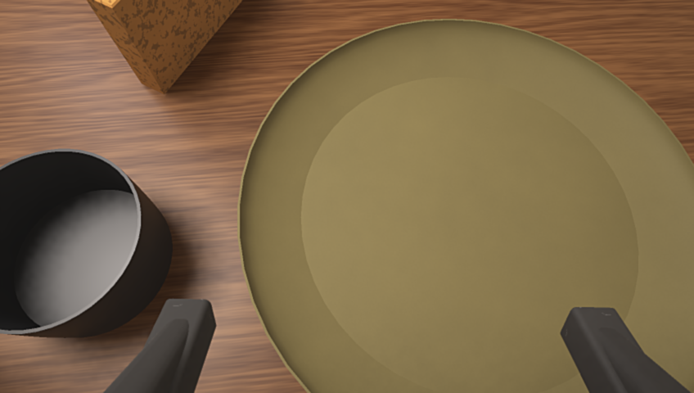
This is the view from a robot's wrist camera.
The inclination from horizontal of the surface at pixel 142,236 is 89 degrees.
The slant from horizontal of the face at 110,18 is 90 degrees.
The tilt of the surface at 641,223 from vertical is 70 degrees.
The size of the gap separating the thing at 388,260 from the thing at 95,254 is 3.6 cm.
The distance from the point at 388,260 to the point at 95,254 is 14.8 cm.
